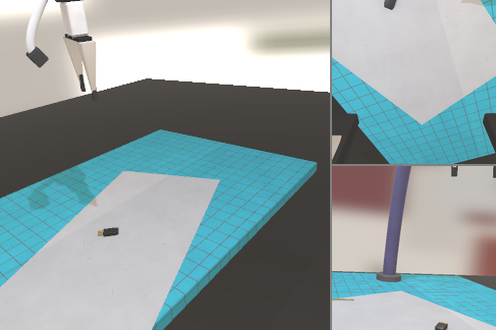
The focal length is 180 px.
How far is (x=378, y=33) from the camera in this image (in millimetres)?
358

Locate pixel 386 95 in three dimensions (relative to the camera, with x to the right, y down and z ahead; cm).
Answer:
(-6.8, 3.5, 44.4)

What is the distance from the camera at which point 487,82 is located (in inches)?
17.24

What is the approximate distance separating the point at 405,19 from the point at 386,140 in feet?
1.181

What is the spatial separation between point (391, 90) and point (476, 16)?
24.7 centimetres

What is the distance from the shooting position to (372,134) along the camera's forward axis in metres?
0.520

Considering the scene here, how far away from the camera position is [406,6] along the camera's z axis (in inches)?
13.12

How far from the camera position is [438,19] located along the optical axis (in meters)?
0.349

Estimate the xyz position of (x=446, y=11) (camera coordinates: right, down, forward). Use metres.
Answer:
(0.061, -0.133, 0.342)

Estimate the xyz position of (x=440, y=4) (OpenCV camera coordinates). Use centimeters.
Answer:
(5.0, -14.4, 33.4)

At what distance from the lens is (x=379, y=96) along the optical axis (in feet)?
1.460

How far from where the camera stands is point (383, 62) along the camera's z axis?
0.393 m

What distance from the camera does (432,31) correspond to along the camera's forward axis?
36.2 cm

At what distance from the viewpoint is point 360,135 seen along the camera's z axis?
1594 millimetres
